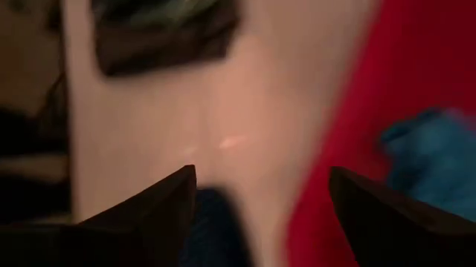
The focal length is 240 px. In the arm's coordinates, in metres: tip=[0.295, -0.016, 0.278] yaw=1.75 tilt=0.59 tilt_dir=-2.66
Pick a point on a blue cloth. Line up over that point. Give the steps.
Blue cloth: at (424, 156)
Spot straight below the gripper: (281, 181)
Error right in the picture ≈ 0.167 m
Error up in the picture ≈ 0.027 m
Picture right, in the arm's axes = (cos(yaw), sin(yaw)) = (cos(1.75), sin(1.75)) = (-0.178, 0.984)
Picture up, in the arm's axes = (-sin(yaw), cos(yaw)) = (-0.984, -0.178)
Move = error right × picture right + error up × picture up = 0.167 × (-0.178, 0.984) + 0.027 × (-0.984, -0.178) = (-0.056, 0.160) m
Goal = tip + move = (0.295, -0.016) + (-0.056, 0.160) = (0.239, 0.144) m
Length of the move = √((-0.056)² + 0.160²) = 0.170 m
Lined up before the move (within 0.02 m)? 0.170 ≥ 0.02, so no
